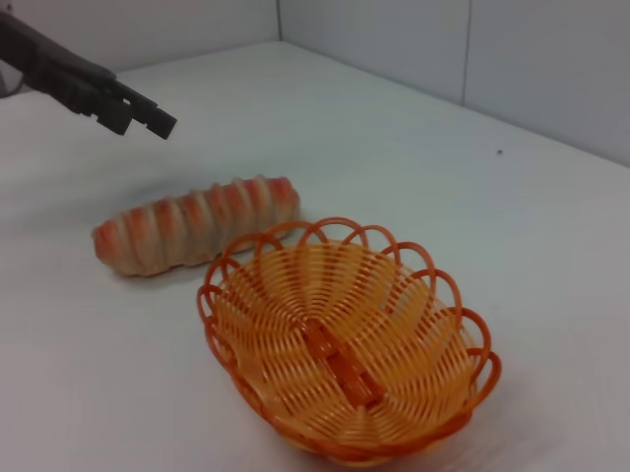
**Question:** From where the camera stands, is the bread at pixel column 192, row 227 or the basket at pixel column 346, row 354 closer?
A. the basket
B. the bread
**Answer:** A.

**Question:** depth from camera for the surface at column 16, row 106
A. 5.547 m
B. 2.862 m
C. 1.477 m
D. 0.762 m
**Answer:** D.

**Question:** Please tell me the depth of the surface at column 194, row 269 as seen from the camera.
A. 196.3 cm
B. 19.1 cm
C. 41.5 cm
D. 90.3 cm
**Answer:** C.

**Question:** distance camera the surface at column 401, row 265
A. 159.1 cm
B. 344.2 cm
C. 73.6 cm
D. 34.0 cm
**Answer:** D.

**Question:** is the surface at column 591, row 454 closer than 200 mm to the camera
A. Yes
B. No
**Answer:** B.

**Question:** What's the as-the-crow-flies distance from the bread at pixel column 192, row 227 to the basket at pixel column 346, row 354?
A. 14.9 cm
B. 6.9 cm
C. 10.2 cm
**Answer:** A.

